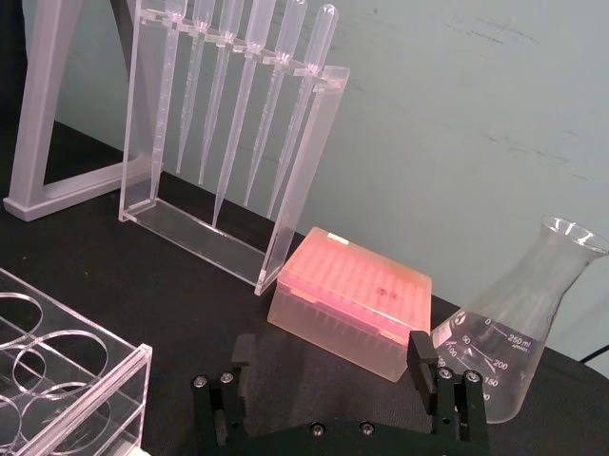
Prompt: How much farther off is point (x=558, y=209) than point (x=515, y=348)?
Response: About 36.9 cm.

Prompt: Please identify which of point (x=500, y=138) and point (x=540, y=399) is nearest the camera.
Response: Point (x=540, y=399).

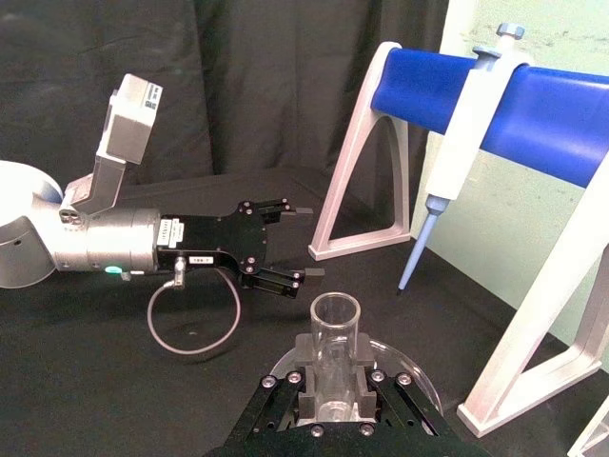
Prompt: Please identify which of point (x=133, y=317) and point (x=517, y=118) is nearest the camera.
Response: Point (x=517, y=118).

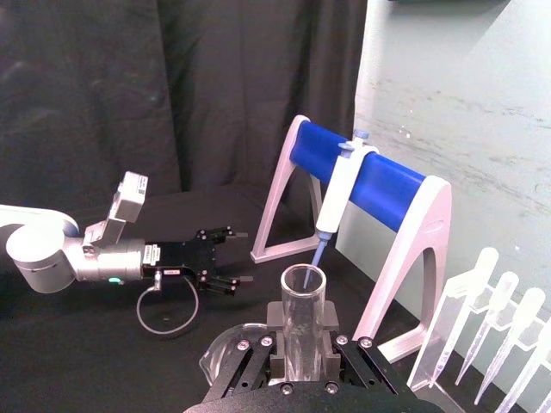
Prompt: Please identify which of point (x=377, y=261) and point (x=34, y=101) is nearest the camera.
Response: Point (x=34, y=101).

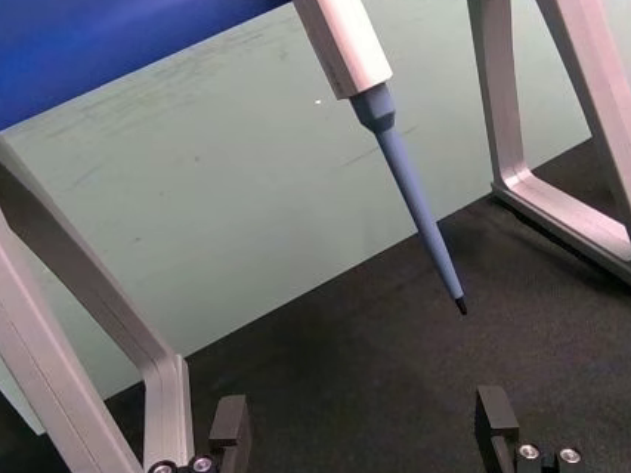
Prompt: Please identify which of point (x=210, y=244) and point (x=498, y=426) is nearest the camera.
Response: Point (x=498, y=426).

